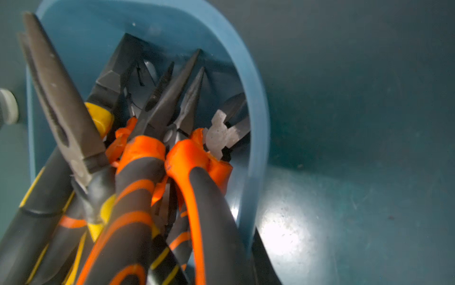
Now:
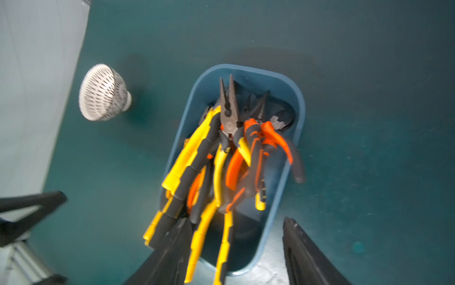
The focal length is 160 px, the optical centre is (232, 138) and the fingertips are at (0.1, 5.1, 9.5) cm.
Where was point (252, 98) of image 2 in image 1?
[176, 69]
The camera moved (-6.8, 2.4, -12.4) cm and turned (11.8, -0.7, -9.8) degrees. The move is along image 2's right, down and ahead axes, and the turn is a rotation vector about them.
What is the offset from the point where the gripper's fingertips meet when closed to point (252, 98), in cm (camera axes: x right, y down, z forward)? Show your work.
Match in image 1: (176, 69)
Lens distortion: small
Corrected for the turn = (176, 69) rotated by (-11.8, 0.7, 9.8) degrees = (191, 98)
Parallax in x = 191 - 252 = -61 px
Pixels from centre = 191 - 232 = -41 px
Depth = (focal length * move right - pixels from centre * move ahead) / parallax = (160 * (-6.8) - (-41) * (-12.4)) / (-61) = (-1088 - 508.4) / (-61) = -1596.4 / (-61) = 26.2 cm
Right of the camera ≈ 3.4 cm
Down from the camera ≈ -6.1 cm
From the fingertips = (right, down, depth) - fingertips = (3.4, -6.1, 26.2) - (0.1, 5.1, 9.5) = (3.3, -11.2, 16.7) cm
Is that point where the fingertips would close? no
